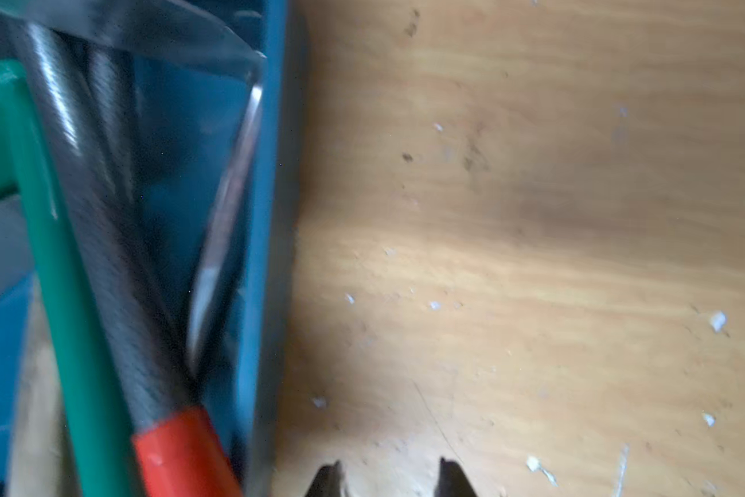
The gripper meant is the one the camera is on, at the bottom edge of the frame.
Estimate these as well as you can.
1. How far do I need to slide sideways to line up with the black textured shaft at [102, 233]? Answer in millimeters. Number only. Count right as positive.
-99
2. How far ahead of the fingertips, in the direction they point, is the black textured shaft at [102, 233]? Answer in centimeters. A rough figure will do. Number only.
6
